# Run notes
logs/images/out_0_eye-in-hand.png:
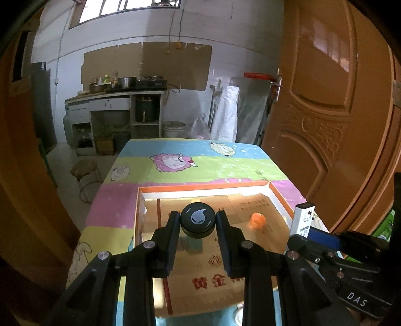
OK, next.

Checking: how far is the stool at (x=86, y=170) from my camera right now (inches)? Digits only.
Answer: 37.0
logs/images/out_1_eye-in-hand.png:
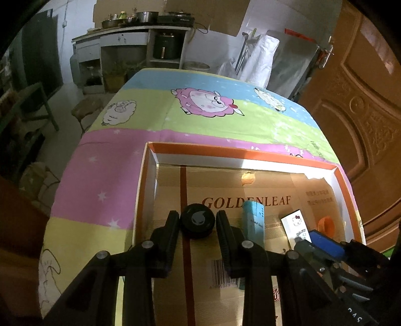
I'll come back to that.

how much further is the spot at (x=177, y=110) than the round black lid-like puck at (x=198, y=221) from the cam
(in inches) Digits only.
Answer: 4.2
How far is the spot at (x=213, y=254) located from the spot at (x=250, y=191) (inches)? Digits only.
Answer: 3.2
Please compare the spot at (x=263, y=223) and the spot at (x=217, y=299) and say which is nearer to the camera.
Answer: spot at (x=217, y=299)
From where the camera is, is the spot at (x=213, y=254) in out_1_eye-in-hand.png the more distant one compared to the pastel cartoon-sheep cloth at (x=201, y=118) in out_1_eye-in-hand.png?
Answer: Nope
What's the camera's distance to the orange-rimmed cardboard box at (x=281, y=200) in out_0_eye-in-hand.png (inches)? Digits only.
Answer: 12.1
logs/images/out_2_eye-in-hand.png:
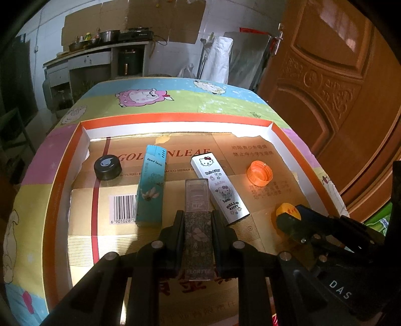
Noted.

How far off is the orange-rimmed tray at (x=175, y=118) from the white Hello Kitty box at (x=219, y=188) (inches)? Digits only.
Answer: 4.4
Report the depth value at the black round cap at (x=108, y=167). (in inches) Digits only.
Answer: 5.2
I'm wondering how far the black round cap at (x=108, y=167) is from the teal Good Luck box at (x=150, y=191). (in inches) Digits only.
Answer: 2.1
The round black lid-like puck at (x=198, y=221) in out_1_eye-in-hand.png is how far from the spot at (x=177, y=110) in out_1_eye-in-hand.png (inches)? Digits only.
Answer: 7.0
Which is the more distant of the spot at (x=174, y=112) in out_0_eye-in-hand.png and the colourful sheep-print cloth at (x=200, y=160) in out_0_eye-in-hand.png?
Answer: spot at (x=174, y=112) in out_0_eye-in-hand.png
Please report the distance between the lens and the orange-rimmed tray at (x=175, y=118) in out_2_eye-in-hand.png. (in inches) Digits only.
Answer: 7.5
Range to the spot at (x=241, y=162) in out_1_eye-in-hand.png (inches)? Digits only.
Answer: 6.5
